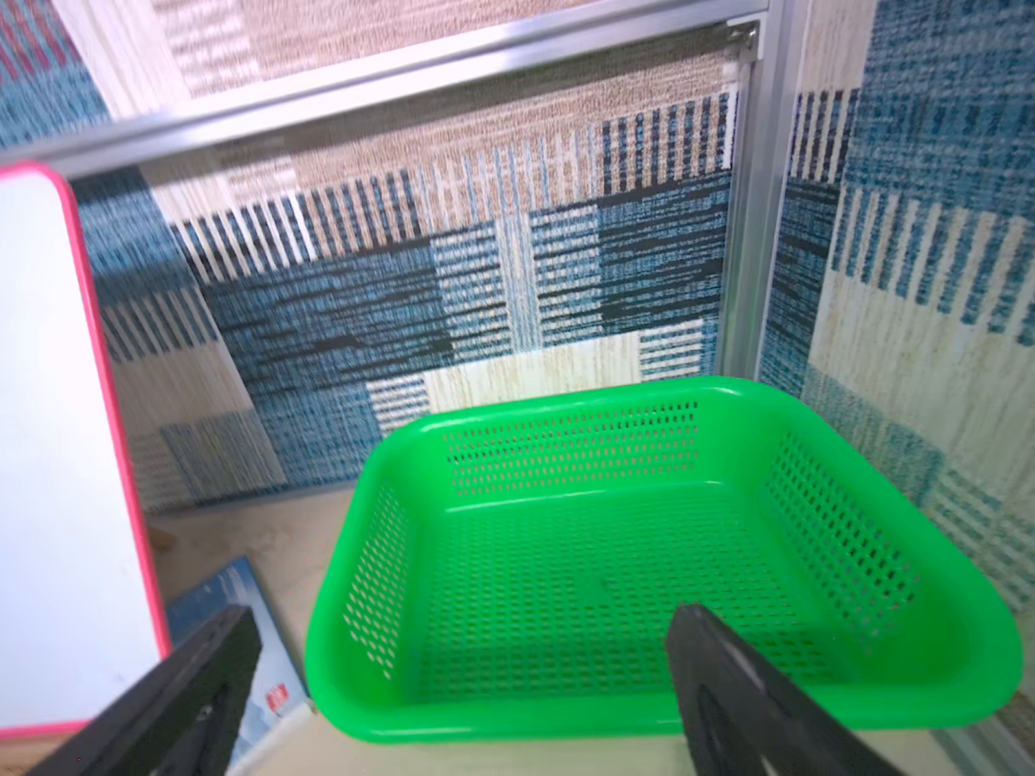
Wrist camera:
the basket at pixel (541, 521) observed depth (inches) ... 16.8
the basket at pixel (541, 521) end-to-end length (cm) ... 37.8
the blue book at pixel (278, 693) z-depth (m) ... 0.339
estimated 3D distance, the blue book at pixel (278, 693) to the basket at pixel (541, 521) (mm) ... 257
